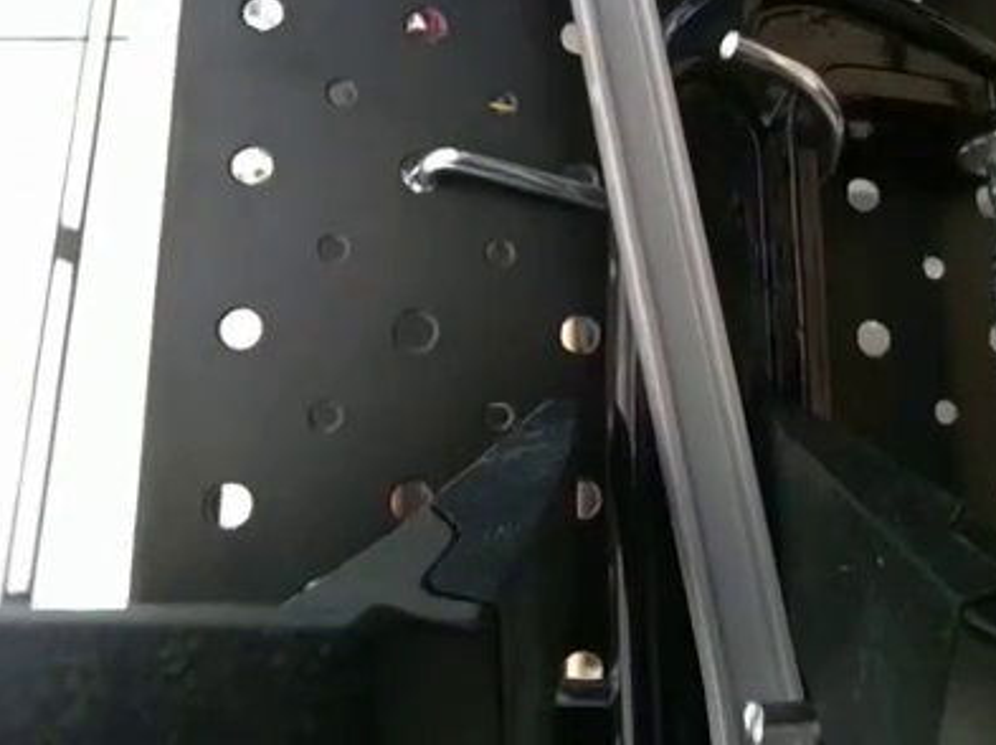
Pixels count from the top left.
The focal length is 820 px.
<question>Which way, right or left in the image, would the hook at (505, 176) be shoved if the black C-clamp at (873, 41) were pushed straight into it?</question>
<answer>left</answer>
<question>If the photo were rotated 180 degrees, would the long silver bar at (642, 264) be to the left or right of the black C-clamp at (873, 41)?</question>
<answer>right</answer>
